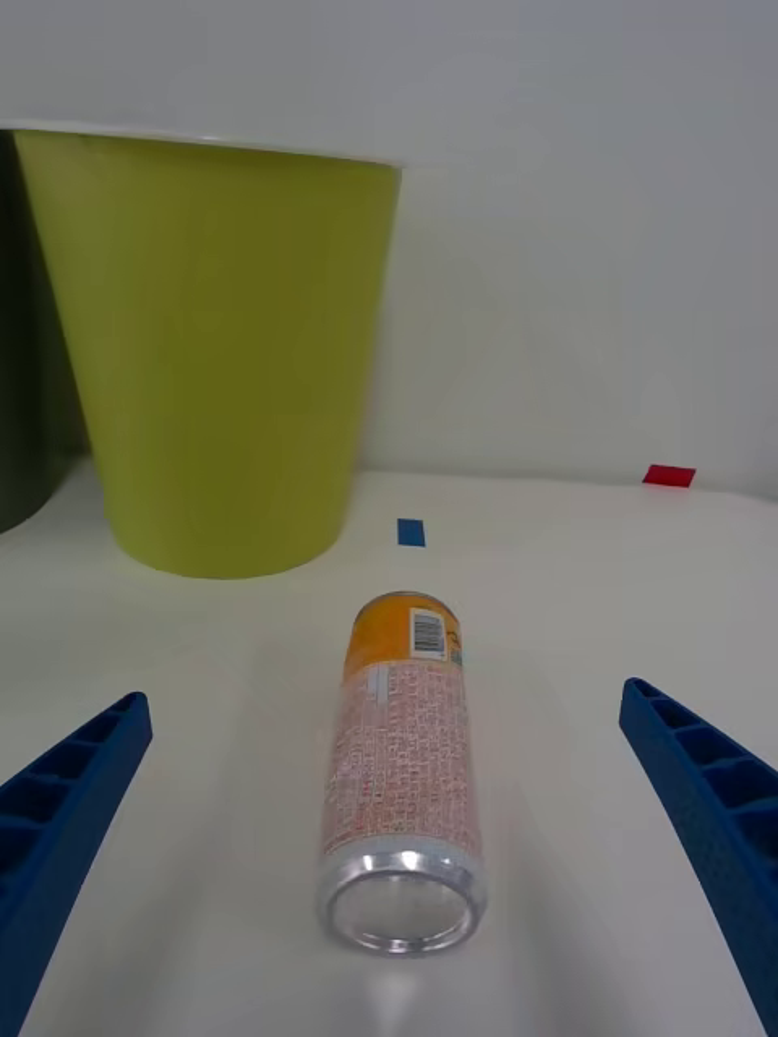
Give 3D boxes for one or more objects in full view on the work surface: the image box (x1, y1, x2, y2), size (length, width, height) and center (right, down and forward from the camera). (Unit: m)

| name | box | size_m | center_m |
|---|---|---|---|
| orange beverage can | [318, 591, 486, 954] | [0.127, 0.049, 0.054] | [0.004, 0.090, 0.245] |

